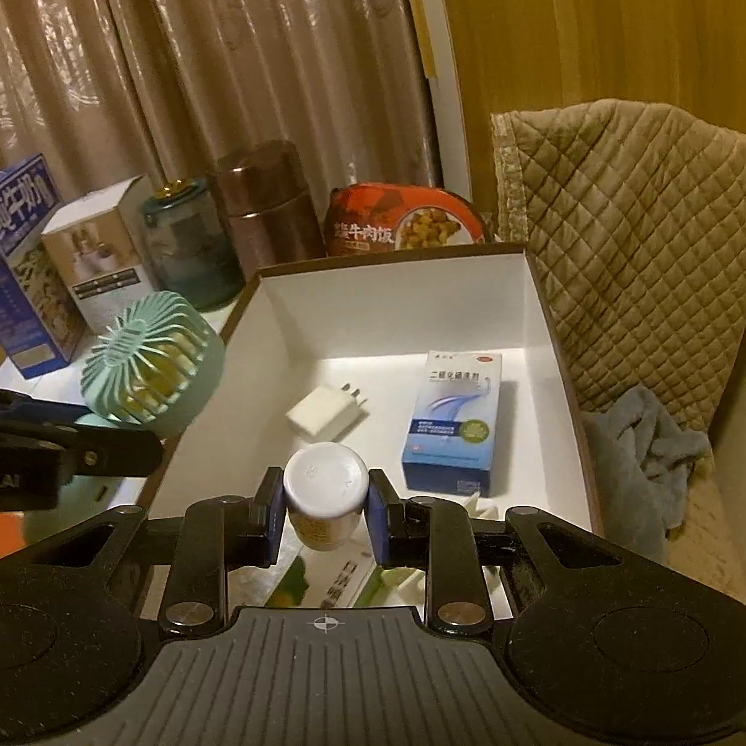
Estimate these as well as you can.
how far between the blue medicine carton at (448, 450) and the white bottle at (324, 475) 212 mm
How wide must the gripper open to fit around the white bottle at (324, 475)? 22 mm
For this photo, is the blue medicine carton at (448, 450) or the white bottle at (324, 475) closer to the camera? the white bottle
